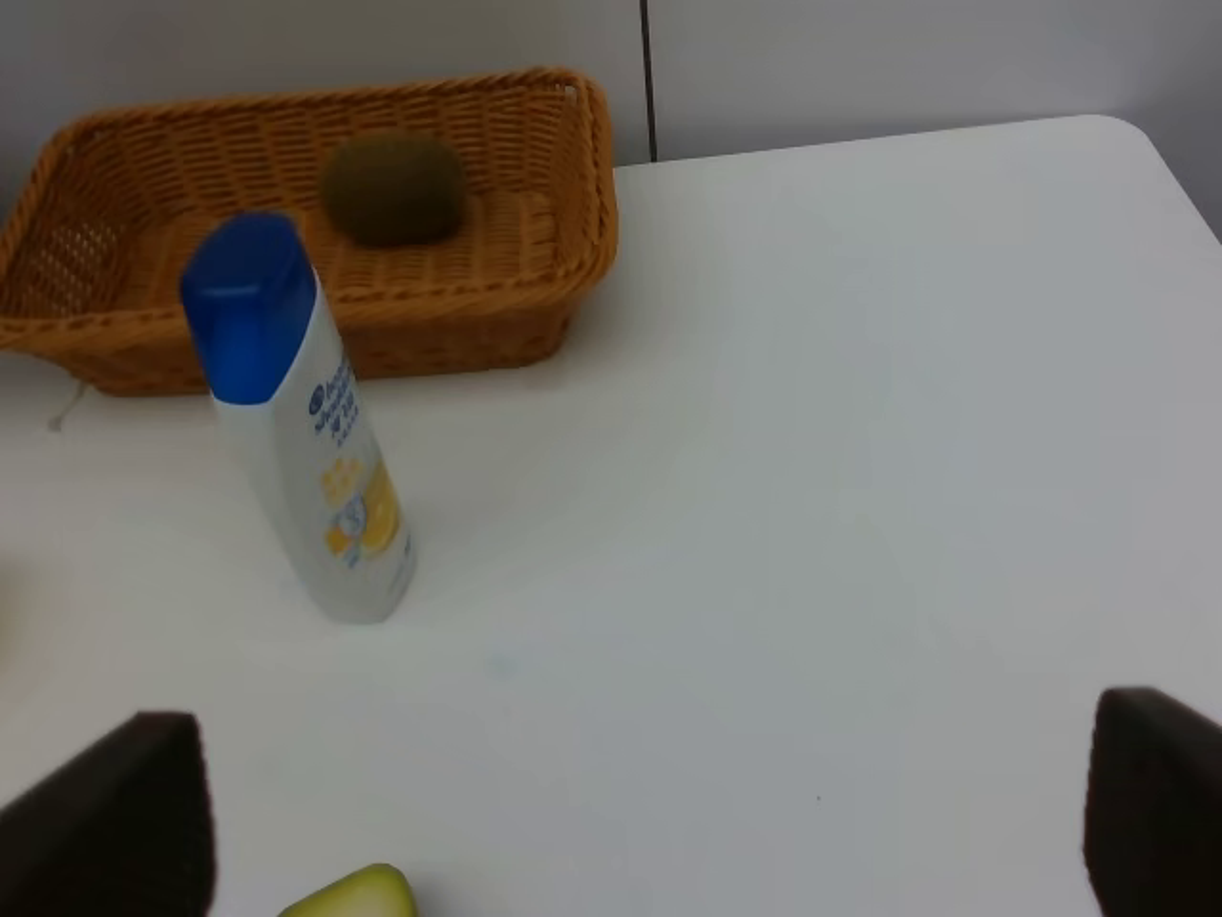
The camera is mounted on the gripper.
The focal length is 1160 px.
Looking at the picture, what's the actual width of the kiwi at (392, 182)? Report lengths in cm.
I'd estimate 7.9 cm.
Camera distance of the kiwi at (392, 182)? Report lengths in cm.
About 62.5 cm from the camera.
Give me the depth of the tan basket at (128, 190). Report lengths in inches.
Looks like 26.2 in.
